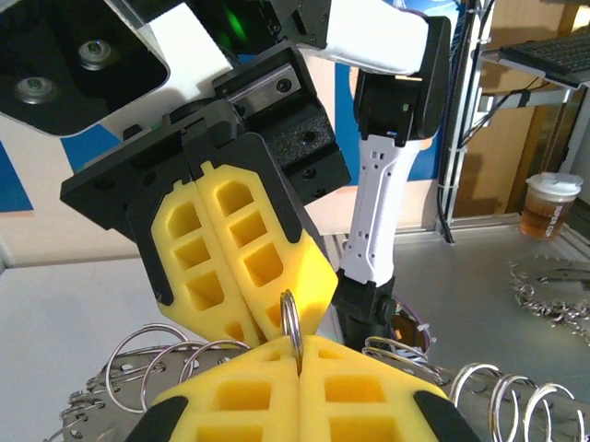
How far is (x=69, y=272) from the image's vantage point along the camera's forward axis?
0.79 metres

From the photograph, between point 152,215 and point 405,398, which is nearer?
point 405,398

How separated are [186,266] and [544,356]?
62.6cm

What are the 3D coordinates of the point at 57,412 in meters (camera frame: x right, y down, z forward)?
(-0.340, 0.274, 0.513)

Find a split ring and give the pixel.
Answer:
(290,318)

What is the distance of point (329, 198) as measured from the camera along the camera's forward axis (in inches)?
31.93

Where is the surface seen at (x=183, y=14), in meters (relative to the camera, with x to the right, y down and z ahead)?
(-0.034, -0.064, 0.111)

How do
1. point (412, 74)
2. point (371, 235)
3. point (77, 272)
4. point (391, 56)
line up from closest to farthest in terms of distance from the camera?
1. point (391, 56)
2. point (412, 74)
3. point (371, 235)
4. point (77, 272)

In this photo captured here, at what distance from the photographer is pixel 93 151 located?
0.72 metres

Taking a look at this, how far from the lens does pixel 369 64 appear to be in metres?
0.33

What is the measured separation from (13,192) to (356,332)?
748 millimetres

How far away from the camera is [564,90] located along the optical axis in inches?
27.93

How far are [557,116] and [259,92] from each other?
3.562ft

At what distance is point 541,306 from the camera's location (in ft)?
1.97

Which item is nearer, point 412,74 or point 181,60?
point 181,60

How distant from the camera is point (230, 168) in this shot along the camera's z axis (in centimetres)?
11.4

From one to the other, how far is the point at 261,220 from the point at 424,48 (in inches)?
13.38

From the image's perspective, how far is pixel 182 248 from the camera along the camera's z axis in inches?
4.38
